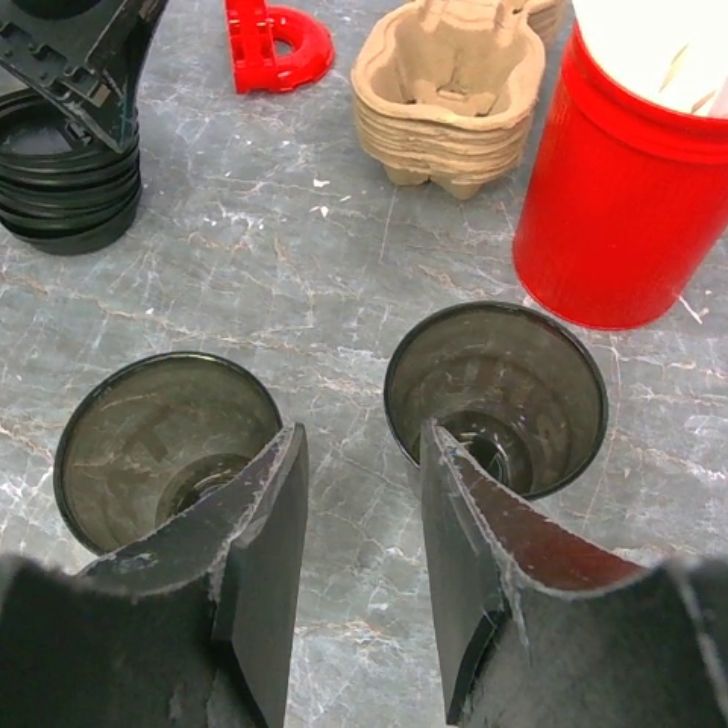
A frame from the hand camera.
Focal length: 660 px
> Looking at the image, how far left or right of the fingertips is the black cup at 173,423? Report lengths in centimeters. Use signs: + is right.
-8.8
